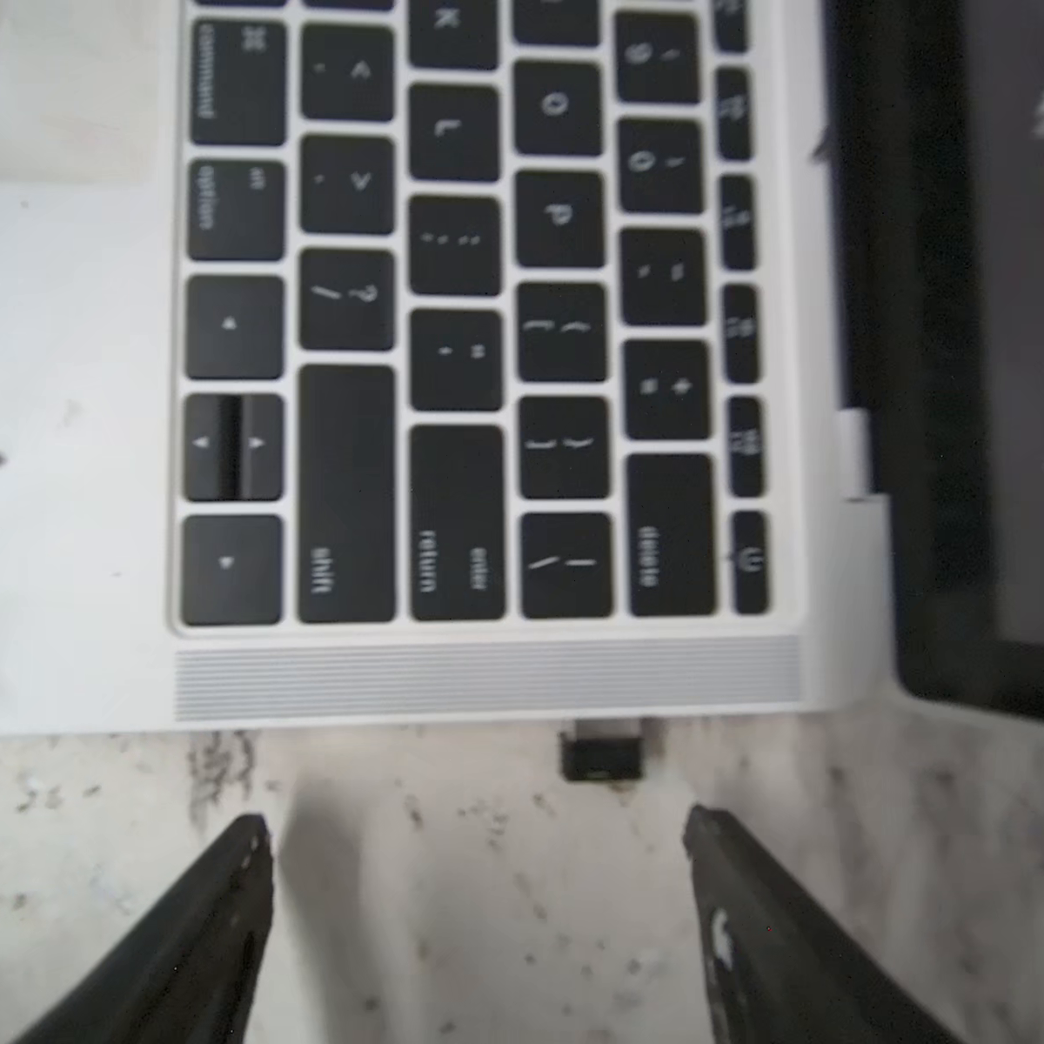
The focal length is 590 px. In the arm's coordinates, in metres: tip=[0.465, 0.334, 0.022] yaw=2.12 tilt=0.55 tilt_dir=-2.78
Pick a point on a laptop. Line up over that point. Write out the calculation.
Laptop: pixel (251, 364)
Going straight down, the gripper lands at: (465, 828)
Offset right in the picture ≈ -0.038 m
Offset up in the picture ≈ 0.075 m
Picture right, in the arm's axes = (cos(yaw), sin(yaw)) = (cos(2.12), sin(2.12)) = (-0.522, 0.853)
Picture up, in the arm's axes = (-sin(yaw), cos(yaw)) = (-0.853, -0.522)
Move = offset right × picture right + offset up × picture up = -0.038 × (-0.522, 0.853) + 0.075 × (-0.853, -0.522) = (-0.044, -0.072) m
Target = tip + move = (0.465, 0.334) + (-0.044, -0.072) = (0.421, 0.262) m
Length of the move = √((-0.044)² + (-0.072)²) = 0.084 m
Lined up already (within 0.02 m)? 0.084 ≥ 0.02, so no
